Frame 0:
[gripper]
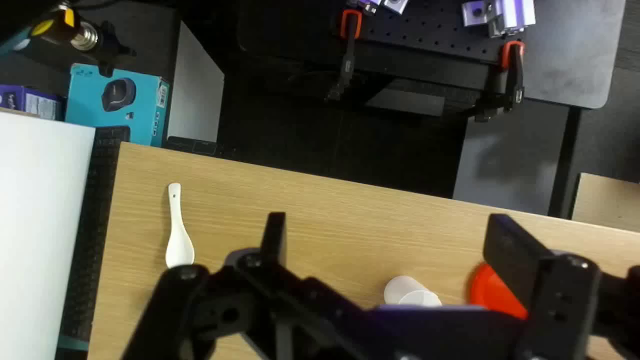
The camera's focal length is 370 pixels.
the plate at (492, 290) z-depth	630 millimeters
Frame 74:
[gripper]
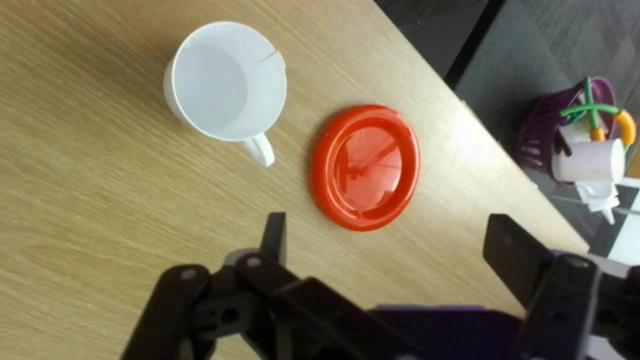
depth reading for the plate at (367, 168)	388 millimeters
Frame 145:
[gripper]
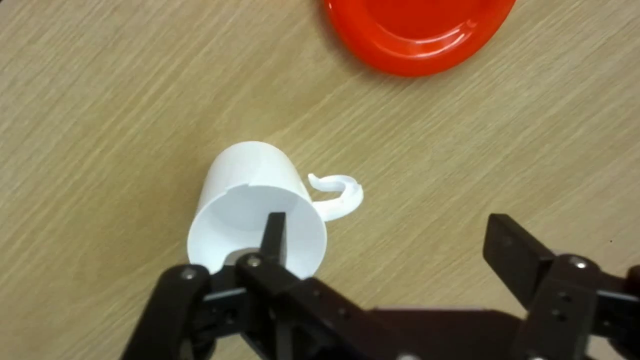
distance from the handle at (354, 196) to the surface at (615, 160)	265 millimeters
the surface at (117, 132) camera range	237 millimeters
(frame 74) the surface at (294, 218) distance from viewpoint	355 millimeters
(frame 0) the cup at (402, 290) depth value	562 millimeters
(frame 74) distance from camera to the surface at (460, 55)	685 millimeters
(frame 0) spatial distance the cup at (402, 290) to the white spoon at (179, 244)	354 millimeters
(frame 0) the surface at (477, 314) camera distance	95 millimeters
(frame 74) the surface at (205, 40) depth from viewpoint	255 millimeters
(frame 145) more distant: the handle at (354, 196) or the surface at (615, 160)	the surface at (615, 160)
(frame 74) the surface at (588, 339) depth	78 millimeters
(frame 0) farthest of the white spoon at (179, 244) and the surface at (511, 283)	the white spoon at (179, 244)
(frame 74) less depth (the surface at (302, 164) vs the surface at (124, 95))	the surface at (124, 95)
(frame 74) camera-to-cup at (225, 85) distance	298 millimeters
